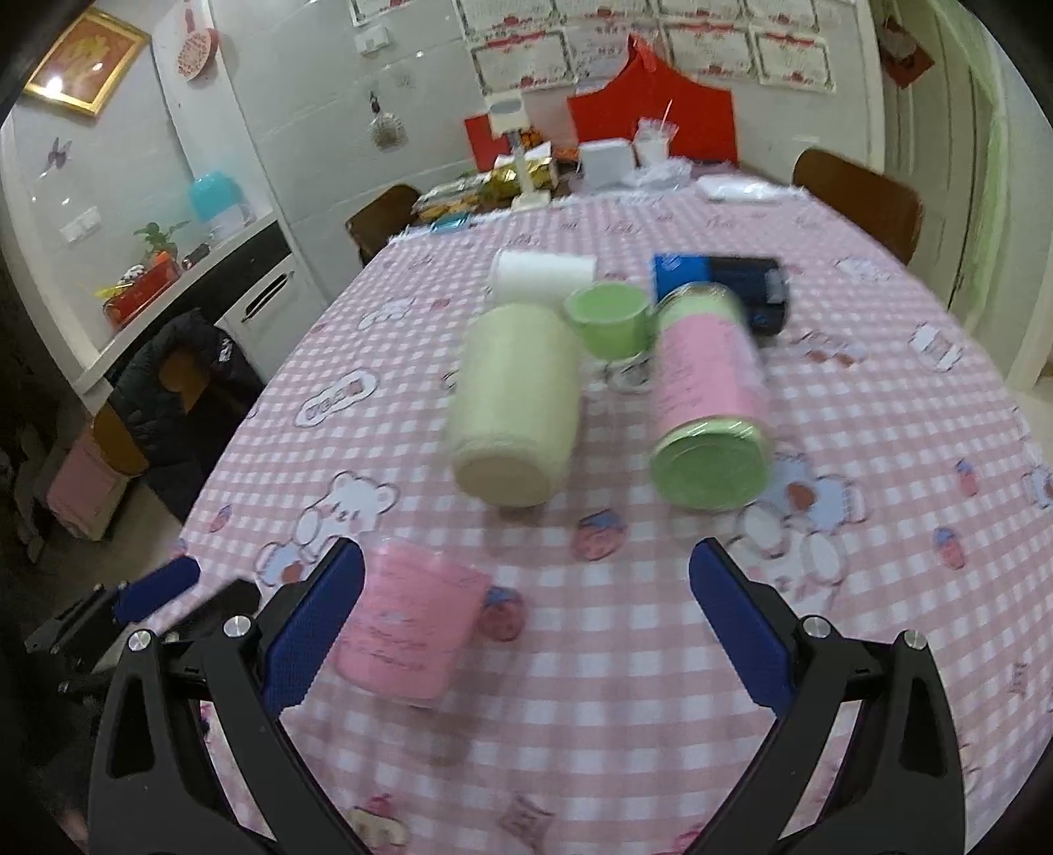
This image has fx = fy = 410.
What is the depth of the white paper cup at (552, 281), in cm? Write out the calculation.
Actual size ≈ 8.7 cm
Opposite edges: (490, 277), (591, 285)
Apparent size = √((591 - 490)² + (285 - 277)²) = 101 px
Distance from the camera = focal length · actual size / apparent size = 410 · 8.7 / 101 = 35.3 cm
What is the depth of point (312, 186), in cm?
109.7
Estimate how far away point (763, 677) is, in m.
0.063
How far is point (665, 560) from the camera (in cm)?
19.4
